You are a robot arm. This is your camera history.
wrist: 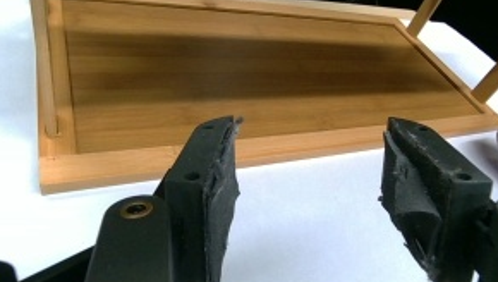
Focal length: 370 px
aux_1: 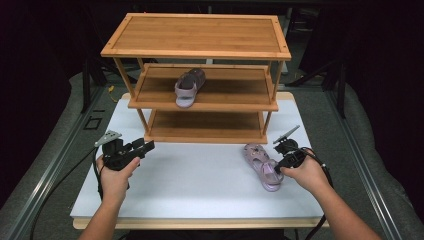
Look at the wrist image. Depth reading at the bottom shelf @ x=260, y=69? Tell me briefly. The depth is 35.6 cm.
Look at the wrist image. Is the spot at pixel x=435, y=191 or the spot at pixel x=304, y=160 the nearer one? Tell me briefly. The closer one is the spot at pixel x=435, y=191.
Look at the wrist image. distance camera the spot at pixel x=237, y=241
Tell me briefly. Its depth is about 23.3 cm.
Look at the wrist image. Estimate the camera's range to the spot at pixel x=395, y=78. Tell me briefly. I'd estimate 42.1 cm.
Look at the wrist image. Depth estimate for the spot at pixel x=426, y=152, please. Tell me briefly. About 8.4 cm.
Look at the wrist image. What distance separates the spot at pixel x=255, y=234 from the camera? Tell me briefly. 23.9 cm or so.
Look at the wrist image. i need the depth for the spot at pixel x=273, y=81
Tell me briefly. Close to 34.9 cm.
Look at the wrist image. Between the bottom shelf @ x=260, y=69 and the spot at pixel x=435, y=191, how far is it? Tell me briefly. Roughly 29.0 cm.
